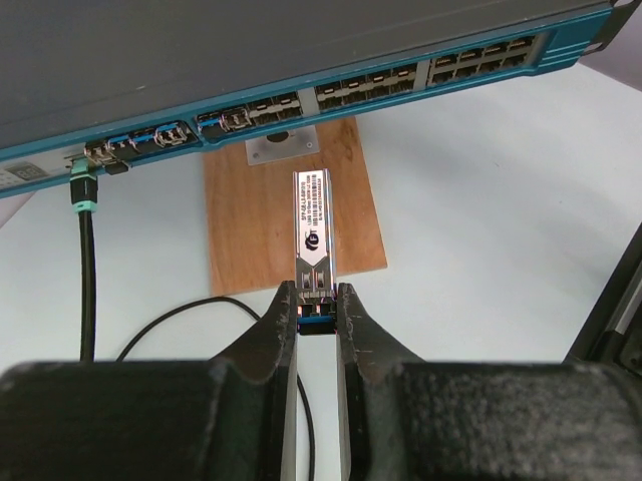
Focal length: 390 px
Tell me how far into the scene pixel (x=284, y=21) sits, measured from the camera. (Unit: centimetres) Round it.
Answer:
About 22 cm.
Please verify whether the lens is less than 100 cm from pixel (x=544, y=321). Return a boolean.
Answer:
True
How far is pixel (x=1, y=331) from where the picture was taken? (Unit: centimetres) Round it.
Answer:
About 50 cm.
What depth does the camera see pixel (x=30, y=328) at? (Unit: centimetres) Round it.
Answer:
About 50 cm.
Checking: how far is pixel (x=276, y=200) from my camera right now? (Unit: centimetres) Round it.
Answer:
About 52 cm.
